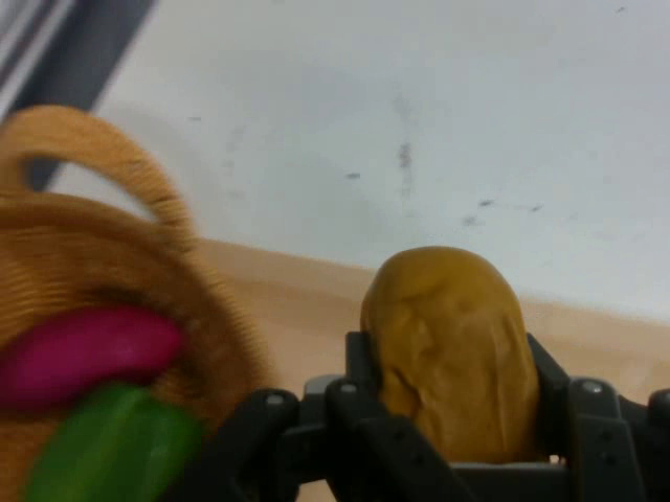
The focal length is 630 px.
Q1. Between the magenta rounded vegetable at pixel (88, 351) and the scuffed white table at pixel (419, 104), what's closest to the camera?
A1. the magenta rounded vegetable

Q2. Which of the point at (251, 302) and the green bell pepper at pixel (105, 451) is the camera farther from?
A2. the point at (251, 302)

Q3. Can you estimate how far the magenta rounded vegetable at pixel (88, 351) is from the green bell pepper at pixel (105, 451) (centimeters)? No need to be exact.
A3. 6 centimetres

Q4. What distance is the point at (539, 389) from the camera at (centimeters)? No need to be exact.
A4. 15 centimetres

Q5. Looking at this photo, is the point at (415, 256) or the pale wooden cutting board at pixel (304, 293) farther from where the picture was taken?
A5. the pale wooden cutting board at pixel (304, 293)

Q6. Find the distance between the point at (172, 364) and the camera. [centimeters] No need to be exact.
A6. 33 centimetres

